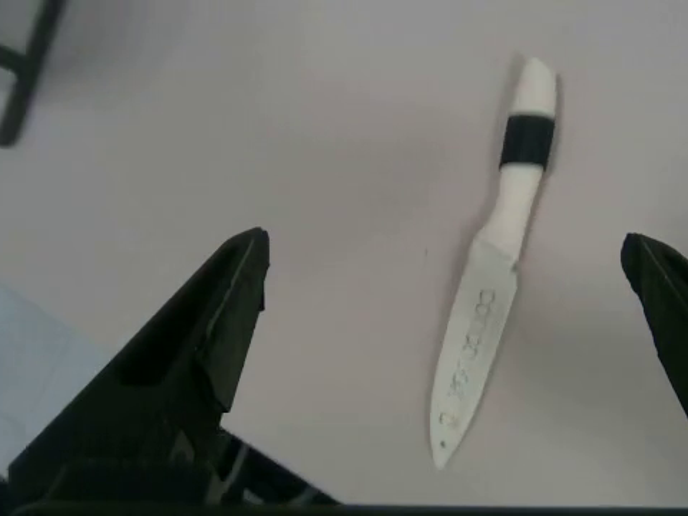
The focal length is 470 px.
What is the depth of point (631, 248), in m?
0.124
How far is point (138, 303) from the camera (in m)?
0.244
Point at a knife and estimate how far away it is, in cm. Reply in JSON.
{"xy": [483, 295], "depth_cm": 22.0}
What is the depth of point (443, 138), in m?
0.228
